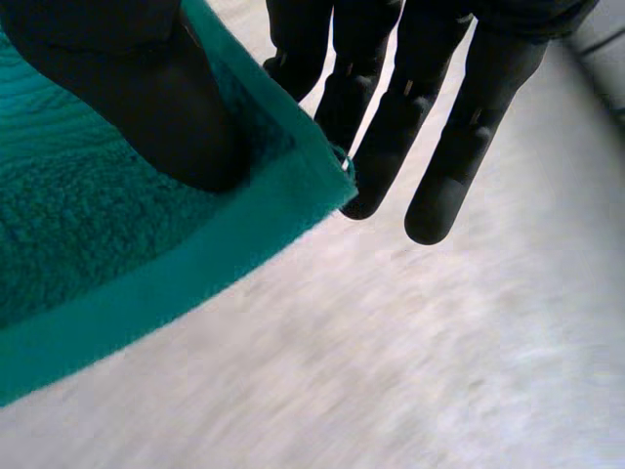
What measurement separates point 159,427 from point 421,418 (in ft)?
1.200

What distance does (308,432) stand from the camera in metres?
0.484

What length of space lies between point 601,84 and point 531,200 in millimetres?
397

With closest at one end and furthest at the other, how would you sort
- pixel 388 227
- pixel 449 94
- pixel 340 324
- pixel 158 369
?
pixel 158 369, pixel 340 324, pixel 388 227, pixel 449 94

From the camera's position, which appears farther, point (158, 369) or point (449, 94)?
point (449, 94)

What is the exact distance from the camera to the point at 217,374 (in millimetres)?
455

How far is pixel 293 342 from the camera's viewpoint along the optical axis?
0.513 m

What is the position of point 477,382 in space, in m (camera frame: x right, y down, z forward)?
(0.276, 0.249, 0.628)

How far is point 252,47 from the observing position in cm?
59.7

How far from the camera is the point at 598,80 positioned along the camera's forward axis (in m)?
0.944

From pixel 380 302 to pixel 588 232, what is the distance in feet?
2.017

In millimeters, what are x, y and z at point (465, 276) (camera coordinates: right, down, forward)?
(283, 81, 694)

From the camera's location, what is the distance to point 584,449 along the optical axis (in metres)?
0.674

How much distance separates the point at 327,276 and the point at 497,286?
14.27 inches

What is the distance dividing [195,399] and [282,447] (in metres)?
0.123

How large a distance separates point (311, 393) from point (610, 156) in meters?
0.914

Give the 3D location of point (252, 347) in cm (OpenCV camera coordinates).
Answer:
(-7.1, 14.6, 48.5)

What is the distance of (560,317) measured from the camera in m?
0.764

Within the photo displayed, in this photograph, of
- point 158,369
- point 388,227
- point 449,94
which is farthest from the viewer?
point 449,94

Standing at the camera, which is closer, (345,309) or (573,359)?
(345,309)

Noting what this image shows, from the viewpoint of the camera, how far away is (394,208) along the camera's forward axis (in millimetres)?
673

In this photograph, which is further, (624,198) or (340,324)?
(624,198)

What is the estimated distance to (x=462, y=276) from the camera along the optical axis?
69.2 centimetres
